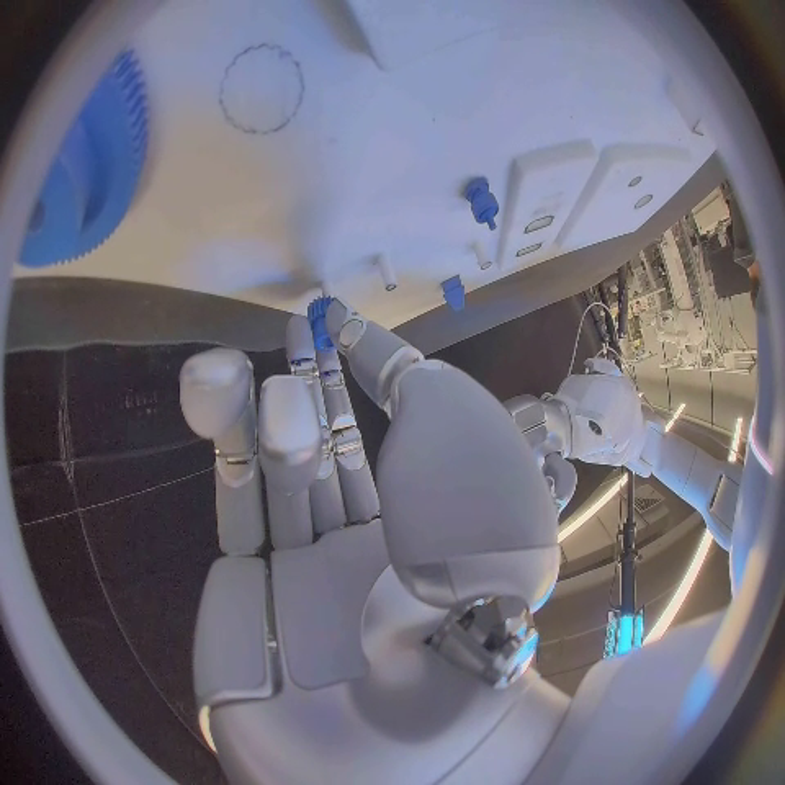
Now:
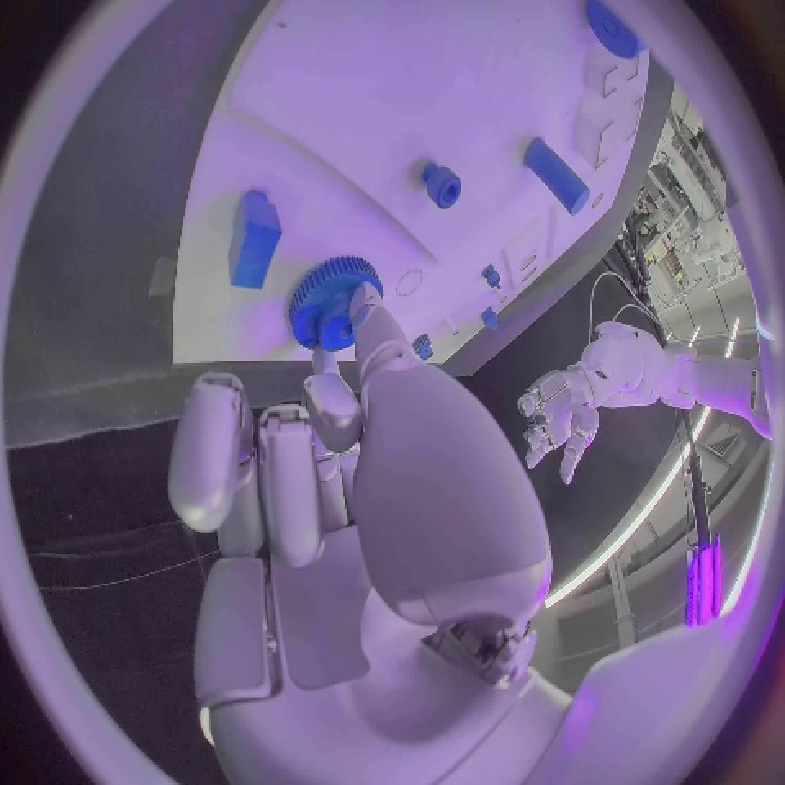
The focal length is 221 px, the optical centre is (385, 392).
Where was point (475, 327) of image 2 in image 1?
[430, 297]
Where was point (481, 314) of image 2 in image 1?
[443, 282]
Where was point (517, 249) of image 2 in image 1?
[541, 178]
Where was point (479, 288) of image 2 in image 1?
[454, 225]
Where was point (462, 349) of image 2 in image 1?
[407, 323]
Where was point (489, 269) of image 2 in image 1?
[483, 187]
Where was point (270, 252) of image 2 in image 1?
moved
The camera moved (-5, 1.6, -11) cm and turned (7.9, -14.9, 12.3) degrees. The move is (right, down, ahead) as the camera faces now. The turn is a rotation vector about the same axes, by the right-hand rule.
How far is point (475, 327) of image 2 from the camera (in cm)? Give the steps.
Same point in image 1: (430, 297)
Lens distortion: too large to triangulate
Estimated depth: about 33.3 cm
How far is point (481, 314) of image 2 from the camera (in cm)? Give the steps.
Same point in image 1: (443, 282)
Lens distortion: too large to triangulate
Estimated depth: about 29.8 cm
